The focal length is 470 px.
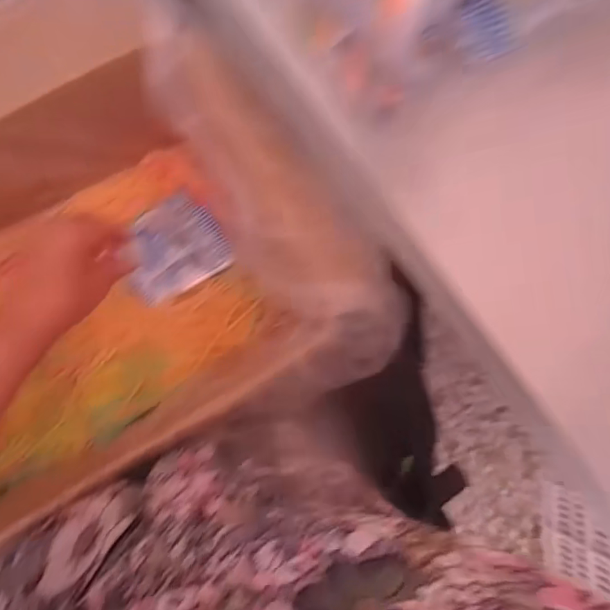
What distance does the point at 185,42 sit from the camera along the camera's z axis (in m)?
0.332

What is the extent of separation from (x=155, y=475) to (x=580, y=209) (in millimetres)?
475

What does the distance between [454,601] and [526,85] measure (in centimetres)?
47.9

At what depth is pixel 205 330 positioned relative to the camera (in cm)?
50.7

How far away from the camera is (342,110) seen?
0.348m

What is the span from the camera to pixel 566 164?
1.665 feet

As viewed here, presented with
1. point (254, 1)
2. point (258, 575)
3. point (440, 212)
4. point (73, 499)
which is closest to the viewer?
point (258, 575)

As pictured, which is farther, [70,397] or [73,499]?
[70,397]

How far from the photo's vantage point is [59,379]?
1.555 feet

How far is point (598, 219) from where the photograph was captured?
500 millimetres

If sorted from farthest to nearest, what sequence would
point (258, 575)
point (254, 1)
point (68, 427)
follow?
point (68, 427) → point (254, 1) → point (258, 575)

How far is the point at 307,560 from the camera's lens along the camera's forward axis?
244mm

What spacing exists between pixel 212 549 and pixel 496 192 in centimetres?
48.8

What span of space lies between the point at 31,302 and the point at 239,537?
0.618 feet

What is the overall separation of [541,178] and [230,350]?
1.235 feet

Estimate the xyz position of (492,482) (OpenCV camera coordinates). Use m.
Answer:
(0.388, 0.381, 1.080)

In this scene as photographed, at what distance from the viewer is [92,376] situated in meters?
0.487

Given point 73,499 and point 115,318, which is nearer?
point 73,499

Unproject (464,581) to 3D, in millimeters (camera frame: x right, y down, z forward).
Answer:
(72, 130, 235)

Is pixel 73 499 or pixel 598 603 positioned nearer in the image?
pixel 598 603

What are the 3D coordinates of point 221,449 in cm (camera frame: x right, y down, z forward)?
(-6.5, 10.7, 34.2)

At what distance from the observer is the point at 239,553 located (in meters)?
0.242

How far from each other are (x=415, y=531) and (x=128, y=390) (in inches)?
13.71
